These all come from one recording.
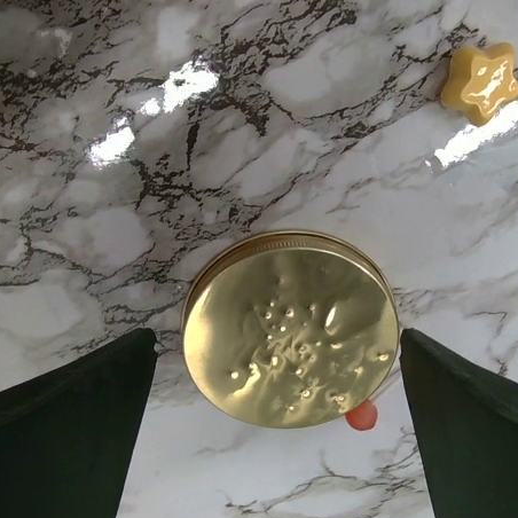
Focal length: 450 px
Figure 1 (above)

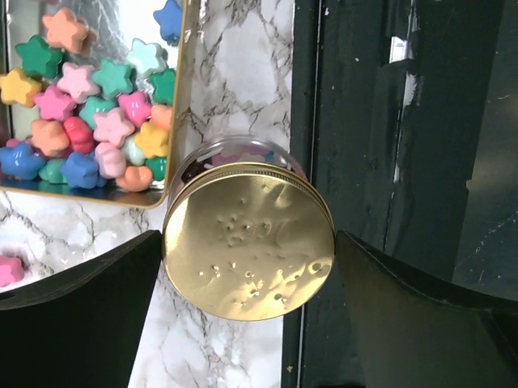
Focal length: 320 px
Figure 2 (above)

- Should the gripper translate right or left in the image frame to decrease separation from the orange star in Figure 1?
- right
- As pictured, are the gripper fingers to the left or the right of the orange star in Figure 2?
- right
